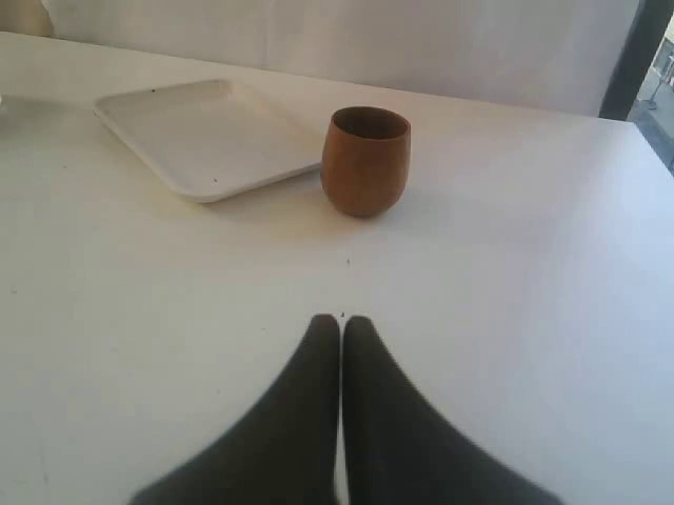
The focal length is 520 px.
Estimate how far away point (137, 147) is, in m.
0.49
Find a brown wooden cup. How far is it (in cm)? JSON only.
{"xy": [365, 152], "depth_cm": 39.7}
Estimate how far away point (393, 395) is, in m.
0.08
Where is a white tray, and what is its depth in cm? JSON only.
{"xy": [214, 139], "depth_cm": 53.9}
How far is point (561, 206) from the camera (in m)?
0.49
